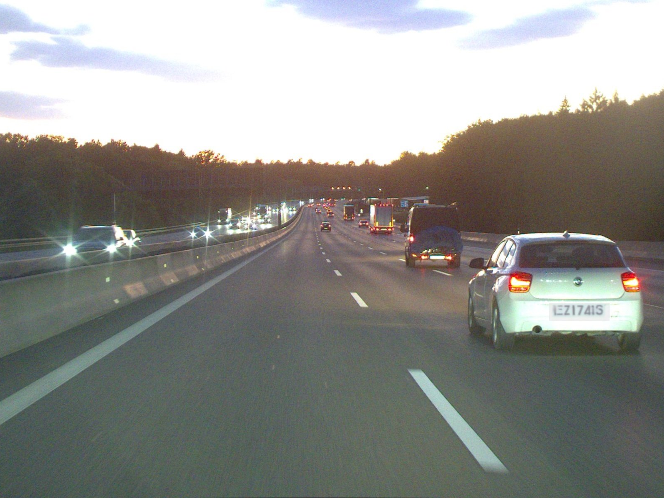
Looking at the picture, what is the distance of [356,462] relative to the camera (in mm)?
8866

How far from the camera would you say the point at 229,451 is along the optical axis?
9326 mm

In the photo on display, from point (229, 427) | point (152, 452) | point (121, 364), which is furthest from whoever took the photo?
point (121, 364)

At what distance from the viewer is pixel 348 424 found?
10593 millimetres

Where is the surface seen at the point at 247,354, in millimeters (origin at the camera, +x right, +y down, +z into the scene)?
(-965, 1197, 16258)

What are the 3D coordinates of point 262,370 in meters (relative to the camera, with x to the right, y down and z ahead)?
(-0.71, 1.23, 14.53)

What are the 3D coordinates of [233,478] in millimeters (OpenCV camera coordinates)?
(-585, 1352, 8428)

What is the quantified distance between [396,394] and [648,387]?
7.83 ft

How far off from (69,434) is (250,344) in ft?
25.4

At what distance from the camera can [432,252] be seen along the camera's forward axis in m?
52.0

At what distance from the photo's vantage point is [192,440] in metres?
9.87

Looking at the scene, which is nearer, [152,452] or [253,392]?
[152,452]

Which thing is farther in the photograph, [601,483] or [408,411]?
[408,411]

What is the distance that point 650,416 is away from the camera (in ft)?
36.7

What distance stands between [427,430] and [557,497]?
251cm

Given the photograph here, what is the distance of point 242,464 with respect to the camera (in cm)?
882

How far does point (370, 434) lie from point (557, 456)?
149cm

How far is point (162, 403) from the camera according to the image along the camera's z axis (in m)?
11.8

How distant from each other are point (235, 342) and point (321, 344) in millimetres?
1082

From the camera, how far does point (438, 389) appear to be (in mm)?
12823

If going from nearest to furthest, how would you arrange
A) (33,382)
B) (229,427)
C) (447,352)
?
1. (229,427)
2. (33,382)
3. (447,352)

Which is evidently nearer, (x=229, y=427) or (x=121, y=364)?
(x=229, y=427)

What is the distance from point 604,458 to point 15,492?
12.2 ft
